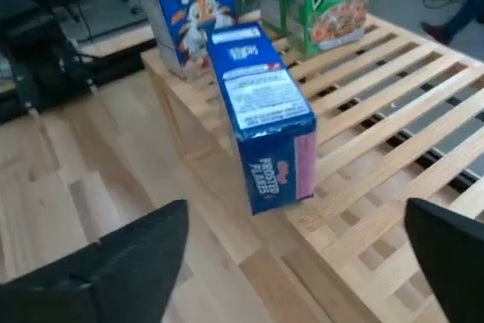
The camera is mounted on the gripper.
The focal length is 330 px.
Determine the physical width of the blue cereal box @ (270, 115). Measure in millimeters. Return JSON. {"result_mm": 41}
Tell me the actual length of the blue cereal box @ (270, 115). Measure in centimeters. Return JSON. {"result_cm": 12.7}
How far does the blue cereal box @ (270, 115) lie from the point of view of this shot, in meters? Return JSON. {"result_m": 0.166}
